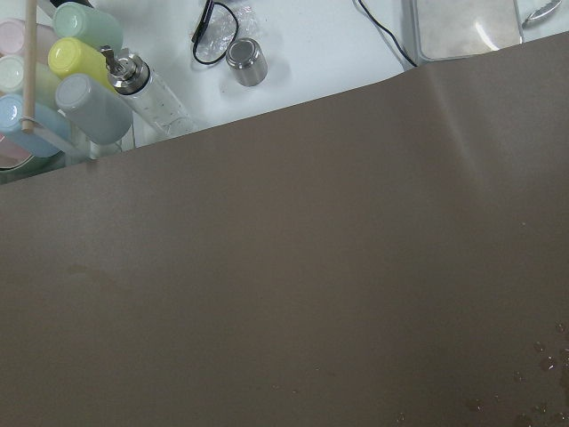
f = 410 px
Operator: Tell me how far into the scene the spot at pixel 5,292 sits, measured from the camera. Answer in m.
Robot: 0.543 metres
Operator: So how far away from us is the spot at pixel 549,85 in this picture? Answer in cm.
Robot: 47.1 centimetres
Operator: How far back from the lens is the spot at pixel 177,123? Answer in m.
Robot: 0.613 metres
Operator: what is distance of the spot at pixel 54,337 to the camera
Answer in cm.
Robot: 51.2 centimetres
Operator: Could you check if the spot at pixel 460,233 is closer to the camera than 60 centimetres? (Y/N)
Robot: Y
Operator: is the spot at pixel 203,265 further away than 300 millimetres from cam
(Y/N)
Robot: Y
